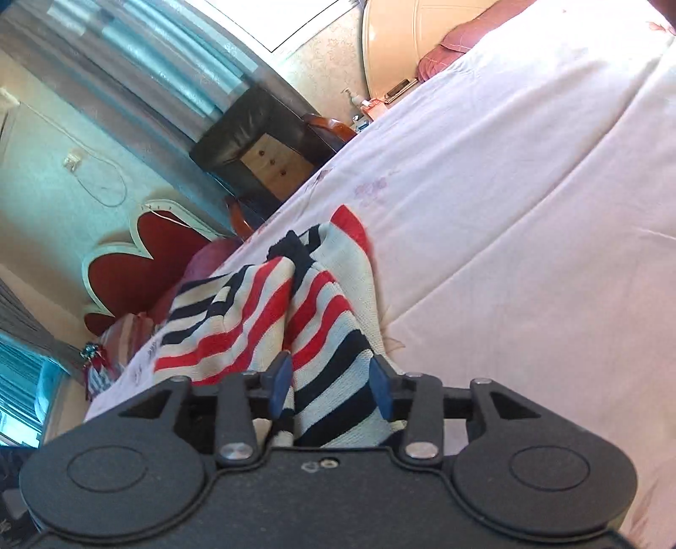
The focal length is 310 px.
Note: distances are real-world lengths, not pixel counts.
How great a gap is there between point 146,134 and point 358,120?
1016 mm

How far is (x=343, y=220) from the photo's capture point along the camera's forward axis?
28.1 cm

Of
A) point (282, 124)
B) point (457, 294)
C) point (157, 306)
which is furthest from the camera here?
point (157, 306)

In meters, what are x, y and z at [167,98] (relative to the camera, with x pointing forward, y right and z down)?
(1.112, -0.753, -0.883)

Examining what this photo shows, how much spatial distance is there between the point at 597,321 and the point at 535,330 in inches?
1.39

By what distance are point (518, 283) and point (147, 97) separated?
1.582 meters

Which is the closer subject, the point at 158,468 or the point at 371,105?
the point at 158,468

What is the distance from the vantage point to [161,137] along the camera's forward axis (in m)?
1.210

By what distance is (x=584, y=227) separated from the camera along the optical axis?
133 millimetres

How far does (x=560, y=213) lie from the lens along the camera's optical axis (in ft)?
0.486

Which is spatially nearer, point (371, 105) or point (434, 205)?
point (434, 205)

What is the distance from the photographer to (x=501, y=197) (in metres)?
0.186

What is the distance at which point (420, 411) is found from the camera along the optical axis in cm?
7.4

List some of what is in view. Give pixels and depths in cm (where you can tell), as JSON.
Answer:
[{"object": "red heart-shaped headboard", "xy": [144, 261], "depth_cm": 166.6}, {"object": "sweater", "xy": [270, 321]}]

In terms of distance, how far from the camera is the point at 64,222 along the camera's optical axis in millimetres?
1420

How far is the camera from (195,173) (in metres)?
1.381

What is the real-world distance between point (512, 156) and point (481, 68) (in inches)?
7.59

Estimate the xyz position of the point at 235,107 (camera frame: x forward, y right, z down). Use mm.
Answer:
(1147, -407, -780)
